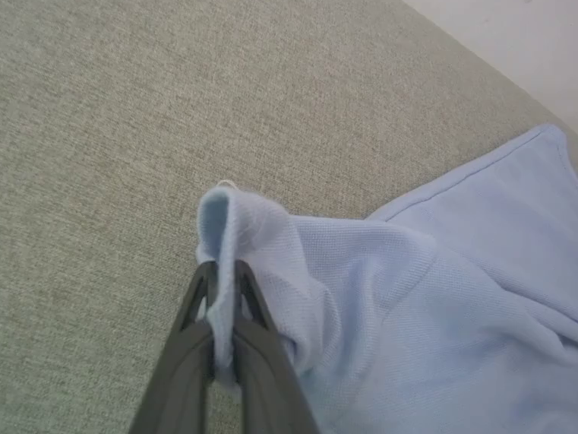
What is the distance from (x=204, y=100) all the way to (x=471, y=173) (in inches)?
7.13

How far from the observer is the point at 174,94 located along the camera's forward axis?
17.5 cm

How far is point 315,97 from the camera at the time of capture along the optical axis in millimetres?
225

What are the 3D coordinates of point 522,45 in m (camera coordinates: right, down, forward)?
(0.330, -0.245, 0.568)

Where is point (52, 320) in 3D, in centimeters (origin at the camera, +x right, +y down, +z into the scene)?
(-8.6, 3.8, 12.6)

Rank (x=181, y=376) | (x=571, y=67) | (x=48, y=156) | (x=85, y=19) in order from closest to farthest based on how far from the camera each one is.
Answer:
(x=181, y=376) < (x=48, y=156) < (x=85, y=19) < (x=571, y=67)

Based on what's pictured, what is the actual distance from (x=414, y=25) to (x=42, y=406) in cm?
39.5

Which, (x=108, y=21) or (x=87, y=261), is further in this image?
(x=108, y=21)

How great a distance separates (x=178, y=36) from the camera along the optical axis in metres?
0.190

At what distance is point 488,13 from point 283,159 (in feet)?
1.645

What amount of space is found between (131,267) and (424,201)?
166 millimetres

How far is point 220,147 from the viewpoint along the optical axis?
0.178 metres

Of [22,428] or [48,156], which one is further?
[48,156]

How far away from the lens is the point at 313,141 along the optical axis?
8.24 inches

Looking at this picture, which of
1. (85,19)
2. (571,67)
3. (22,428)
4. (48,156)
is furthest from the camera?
(571,67)

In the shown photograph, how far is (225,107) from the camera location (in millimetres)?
188

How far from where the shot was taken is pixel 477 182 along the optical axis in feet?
0.846

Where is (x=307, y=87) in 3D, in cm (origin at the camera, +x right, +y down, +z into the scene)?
(1.1, -7.6, 22.5)

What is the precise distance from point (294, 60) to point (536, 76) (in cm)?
54.1

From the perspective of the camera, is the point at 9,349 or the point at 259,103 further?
the point at 259,103

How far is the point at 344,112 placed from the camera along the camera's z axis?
23.2cm

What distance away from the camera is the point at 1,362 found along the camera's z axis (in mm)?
116

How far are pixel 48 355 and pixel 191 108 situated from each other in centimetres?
12.3
